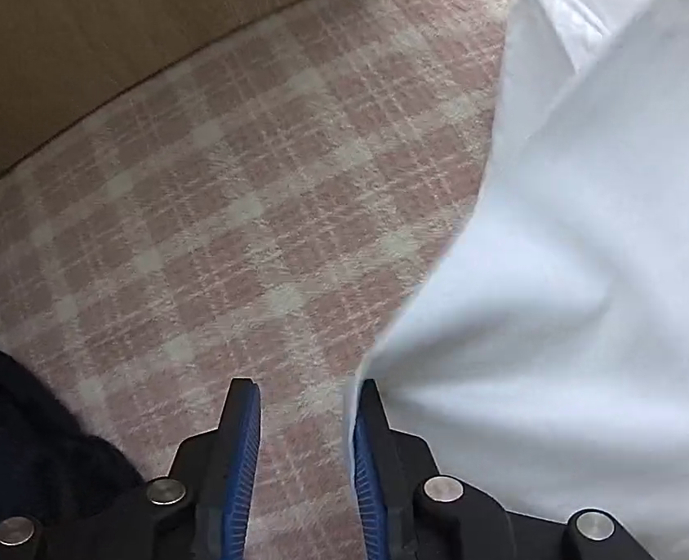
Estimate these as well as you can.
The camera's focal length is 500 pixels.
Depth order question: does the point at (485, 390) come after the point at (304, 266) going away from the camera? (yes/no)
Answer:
No
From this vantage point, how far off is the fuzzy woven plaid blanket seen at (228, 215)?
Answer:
0.198 m
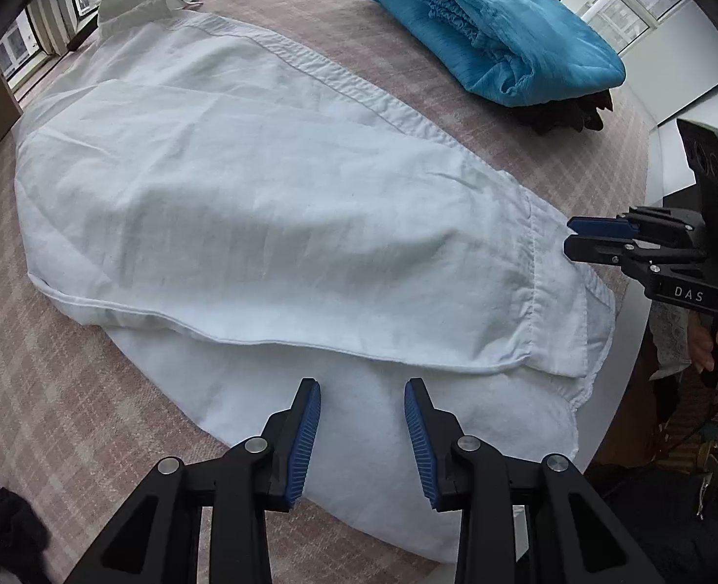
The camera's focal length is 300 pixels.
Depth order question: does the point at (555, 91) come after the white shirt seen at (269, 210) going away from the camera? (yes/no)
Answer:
Yes
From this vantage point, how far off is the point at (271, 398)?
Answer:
0.124 m
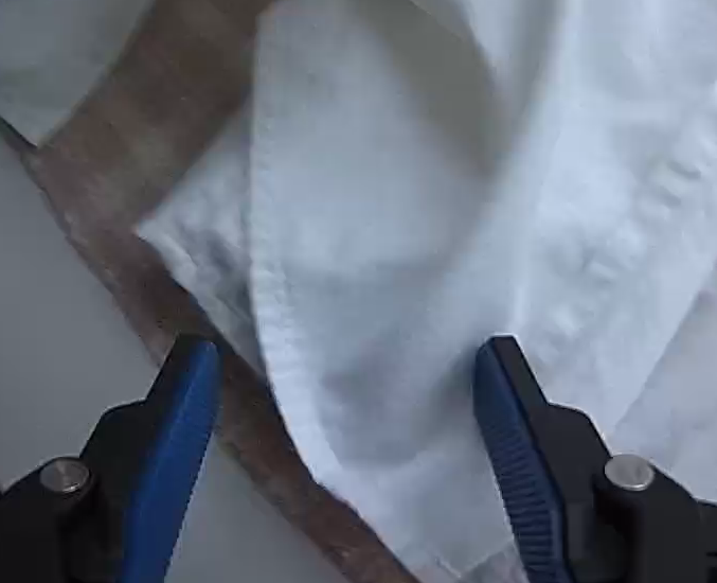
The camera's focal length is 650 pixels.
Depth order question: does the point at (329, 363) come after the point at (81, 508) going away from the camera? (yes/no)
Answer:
Yes
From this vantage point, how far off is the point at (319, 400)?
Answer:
0.136 m
